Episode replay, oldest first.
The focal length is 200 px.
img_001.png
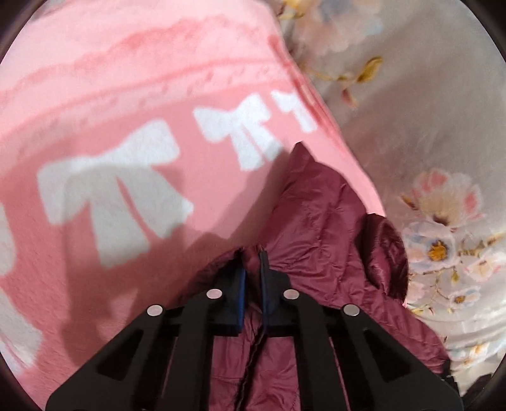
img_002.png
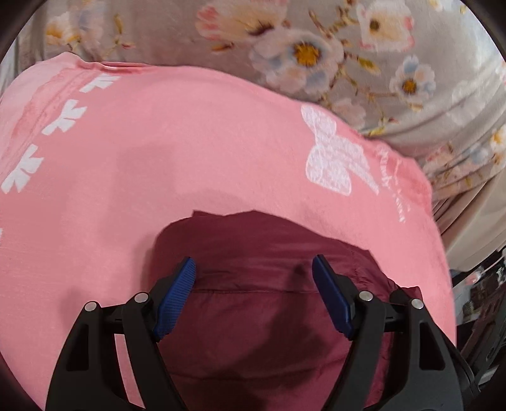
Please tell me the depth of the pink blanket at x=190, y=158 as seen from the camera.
0.273 meters
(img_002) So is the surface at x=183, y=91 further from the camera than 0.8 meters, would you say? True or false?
false
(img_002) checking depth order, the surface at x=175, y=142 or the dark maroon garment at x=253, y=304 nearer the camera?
the dark maroon garment at x=253, y=304
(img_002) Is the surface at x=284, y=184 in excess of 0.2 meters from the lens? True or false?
true
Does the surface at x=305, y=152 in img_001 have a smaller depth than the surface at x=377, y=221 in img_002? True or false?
true
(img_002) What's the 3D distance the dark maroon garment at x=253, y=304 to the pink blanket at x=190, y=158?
0.229 meters
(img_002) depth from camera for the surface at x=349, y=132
0.488 meters
